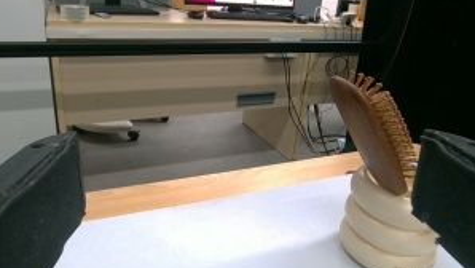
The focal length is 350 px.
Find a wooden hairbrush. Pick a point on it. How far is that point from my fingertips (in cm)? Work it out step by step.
Where the fingertips would meet: at (242, 142), depth ≈ 11.2 cm
Wooden hairbrush: at (365, 104), depth ≈ 29.9 cm
Forward = object depth − fingertip depth = 29.9 − 11.2 = 18.7 cm
Right of the fingertips ≈ 12.5 cm
Down from the fingertips ≈ -2.2 cm
Straight-line distance = √(forward² + right² + down²) = √(18.7² + 12.5² + (-2.2)²) = 22.6 cm
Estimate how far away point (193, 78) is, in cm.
153.2
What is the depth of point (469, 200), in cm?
7.4
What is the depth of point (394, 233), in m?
0.349
